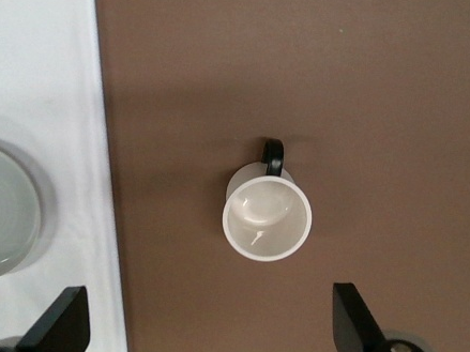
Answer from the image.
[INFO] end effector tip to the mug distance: 365 mm
